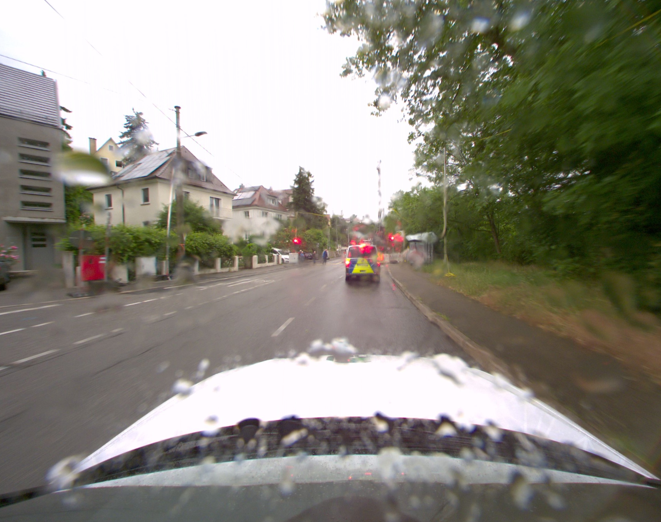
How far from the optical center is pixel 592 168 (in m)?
4.69

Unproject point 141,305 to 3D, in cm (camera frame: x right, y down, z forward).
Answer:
(-520, 120, 780)

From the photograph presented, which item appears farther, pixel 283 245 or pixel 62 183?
pixel 283 245

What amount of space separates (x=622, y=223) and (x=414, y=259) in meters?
21.6

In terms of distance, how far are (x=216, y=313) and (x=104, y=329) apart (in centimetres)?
208

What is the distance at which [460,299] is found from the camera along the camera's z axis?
730 centimetres

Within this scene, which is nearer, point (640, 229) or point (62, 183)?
point (640, 229)

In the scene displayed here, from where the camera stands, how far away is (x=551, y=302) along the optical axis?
524cm

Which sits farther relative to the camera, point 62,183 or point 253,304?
point 62,183

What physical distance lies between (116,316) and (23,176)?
15.1m

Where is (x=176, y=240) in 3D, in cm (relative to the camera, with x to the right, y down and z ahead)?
(-848, -116, 1540)

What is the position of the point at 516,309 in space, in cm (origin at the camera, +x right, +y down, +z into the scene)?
(383, 98, 539)

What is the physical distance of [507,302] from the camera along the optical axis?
5.78 meters

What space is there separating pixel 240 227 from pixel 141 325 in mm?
39718

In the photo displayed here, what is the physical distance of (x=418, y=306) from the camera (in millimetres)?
7203

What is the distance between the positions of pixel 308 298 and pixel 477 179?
5.99m

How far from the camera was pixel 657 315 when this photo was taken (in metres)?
4.02

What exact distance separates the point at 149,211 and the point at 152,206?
0.48 m

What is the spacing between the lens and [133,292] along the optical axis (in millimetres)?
10498

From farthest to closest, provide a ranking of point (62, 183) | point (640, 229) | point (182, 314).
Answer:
1. point (62, 183)
2. point (182, 314)
3. point (640, 229)

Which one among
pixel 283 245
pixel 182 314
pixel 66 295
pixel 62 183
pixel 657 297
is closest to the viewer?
pixel 657 297

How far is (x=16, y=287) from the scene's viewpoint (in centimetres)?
1055

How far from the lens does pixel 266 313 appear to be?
6835 millimetres
